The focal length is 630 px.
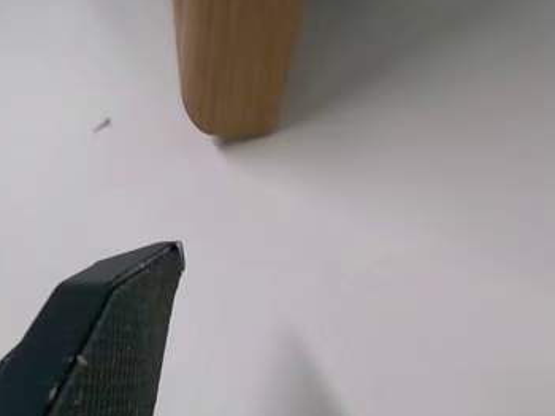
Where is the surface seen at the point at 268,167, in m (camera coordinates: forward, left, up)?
(0.174, 0.002, 0.011)

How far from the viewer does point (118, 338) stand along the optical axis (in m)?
0.075

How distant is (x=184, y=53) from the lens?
6.45 inches

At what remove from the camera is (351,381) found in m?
0.132

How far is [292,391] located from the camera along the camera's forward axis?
133 mm

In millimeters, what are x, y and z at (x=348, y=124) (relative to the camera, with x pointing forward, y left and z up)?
(177, -20, 24)

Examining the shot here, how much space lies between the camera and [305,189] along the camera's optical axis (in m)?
0.166

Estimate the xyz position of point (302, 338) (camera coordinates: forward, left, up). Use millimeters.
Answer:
(137, -6, -29)

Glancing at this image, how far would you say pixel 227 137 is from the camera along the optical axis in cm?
18.2

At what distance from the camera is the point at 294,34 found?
0.517 ft

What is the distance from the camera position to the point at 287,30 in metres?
0.157

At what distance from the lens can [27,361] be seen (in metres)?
0.066
